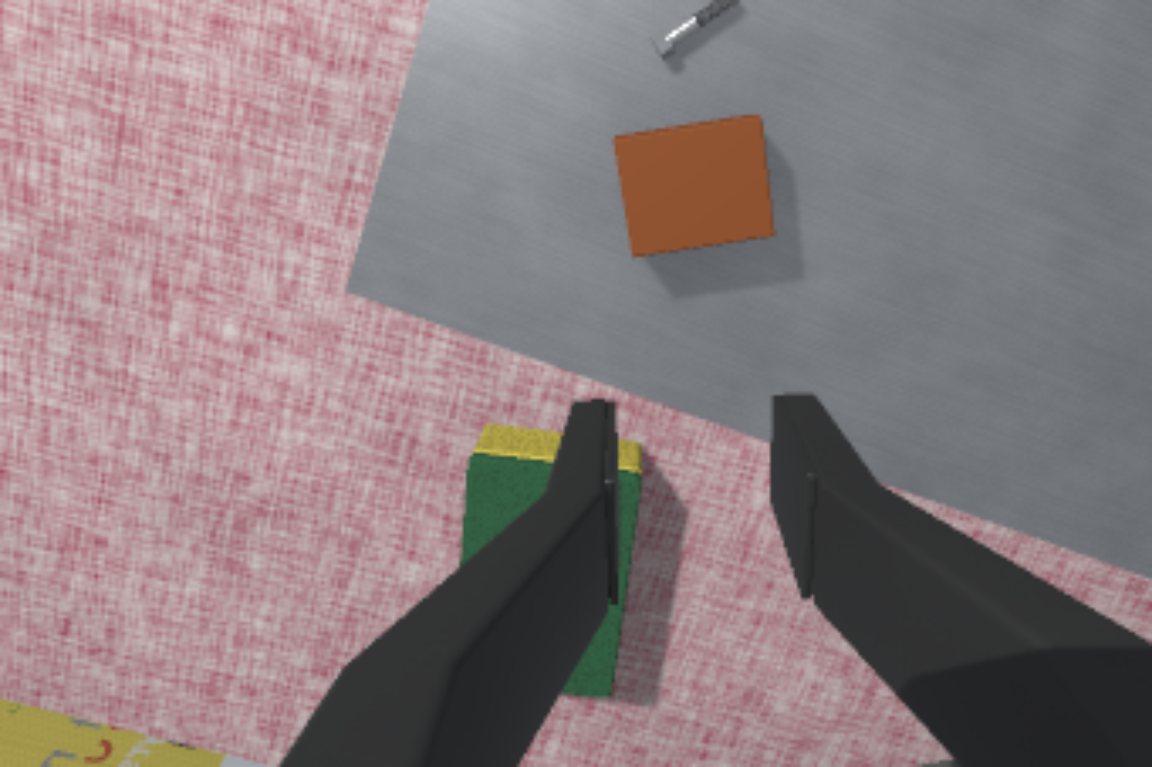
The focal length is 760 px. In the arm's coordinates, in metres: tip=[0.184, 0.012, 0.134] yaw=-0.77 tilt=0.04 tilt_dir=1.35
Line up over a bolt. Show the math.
Bolt: pixel (690, 25)
Where the gripper would land: (666, 252)
Offset right in the image ≈ 0.010 m
Offset up in the image ≈ 0.084 m
Image right, in the arm's axes = (cos(yaw), sin(yaw)) = (cos(-0.77), sin(-0.77)) = (0.718, -0.696)
Image up, in the arm's axes = (-sin(yaw), cos(yaw)) = (0.696, 0.718)
Move = offset right * image right + offset up * image up = 0.010 * (0.718, -0.696) + 0.084 * (0.696, 0.718) = (0.066, 0.053) m
Target = tip + move = (0.184, 0.012) + (0.066, 0.053) = (0.250, 0.065) m
Length of the move = sqrt(0.066^2 + 0.053^2) = 0.085 m
Lined up to begin with (within 0.02 m)? 0.085 >= 0.02, so no
